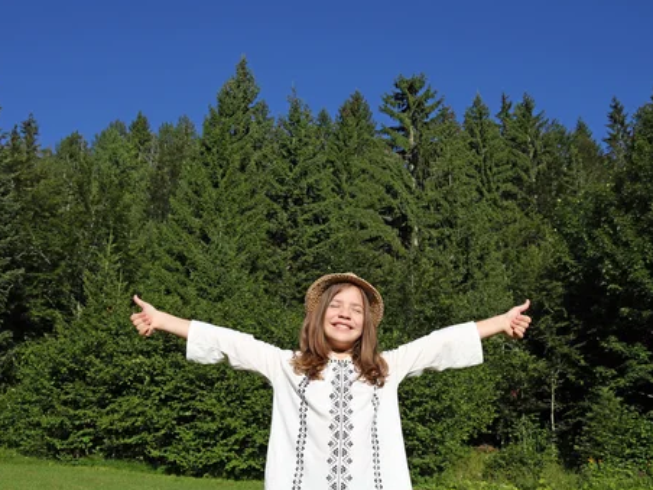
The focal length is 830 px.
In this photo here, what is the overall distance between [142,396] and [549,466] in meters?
10.9

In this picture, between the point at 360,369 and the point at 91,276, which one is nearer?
the point at 360,369

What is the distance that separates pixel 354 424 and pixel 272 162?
3391cm

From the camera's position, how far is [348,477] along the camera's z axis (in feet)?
10.5

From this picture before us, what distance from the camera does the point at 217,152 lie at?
34758 mm

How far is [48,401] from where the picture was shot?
24812mm

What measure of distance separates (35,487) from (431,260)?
1556 cm

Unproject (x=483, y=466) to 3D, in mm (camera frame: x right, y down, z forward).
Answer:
(3836, 5410, 20215)

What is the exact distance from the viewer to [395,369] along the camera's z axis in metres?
3.51

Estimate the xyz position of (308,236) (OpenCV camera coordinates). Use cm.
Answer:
(-74, -36, 3436)

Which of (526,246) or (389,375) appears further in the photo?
(526,246)

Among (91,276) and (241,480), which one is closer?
(241,480)

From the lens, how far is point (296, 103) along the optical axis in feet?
120

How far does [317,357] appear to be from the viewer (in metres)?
3.43

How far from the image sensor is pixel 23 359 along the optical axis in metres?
28.5

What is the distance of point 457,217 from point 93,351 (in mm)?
12974

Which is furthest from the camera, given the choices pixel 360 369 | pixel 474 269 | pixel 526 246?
pixel 526 246

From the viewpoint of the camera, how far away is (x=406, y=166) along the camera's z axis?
123ft

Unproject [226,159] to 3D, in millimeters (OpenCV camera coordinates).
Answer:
(-4150, -3528, 34619)

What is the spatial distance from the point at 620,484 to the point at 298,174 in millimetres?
20301

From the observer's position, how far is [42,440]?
2486 cm

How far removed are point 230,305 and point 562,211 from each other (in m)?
10.9

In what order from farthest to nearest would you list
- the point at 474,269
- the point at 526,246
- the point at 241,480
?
the point at 526,246 > the point at 474,269 > the point at 241,480
